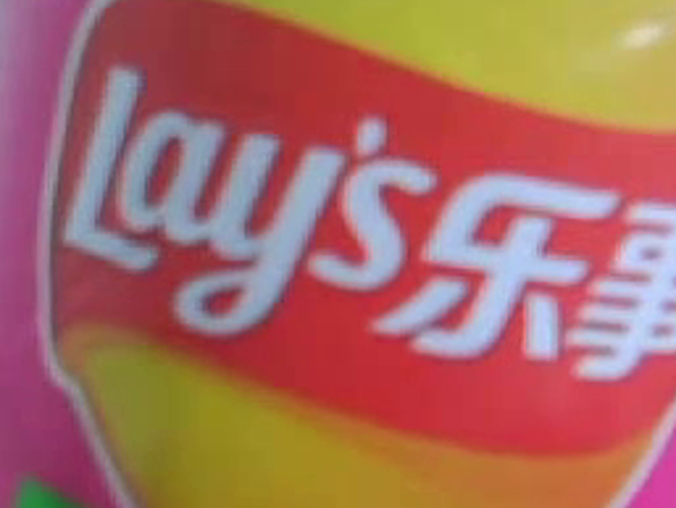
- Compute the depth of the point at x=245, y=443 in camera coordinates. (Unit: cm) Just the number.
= 7.8
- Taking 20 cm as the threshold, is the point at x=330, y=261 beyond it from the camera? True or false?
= false
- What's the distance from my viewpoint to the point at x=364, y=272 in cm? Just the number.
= 7.7
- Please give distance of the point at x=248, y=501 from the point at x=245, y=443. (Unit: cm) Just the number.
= 0.4
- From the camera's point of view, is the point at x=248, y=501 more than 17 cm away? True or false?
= false
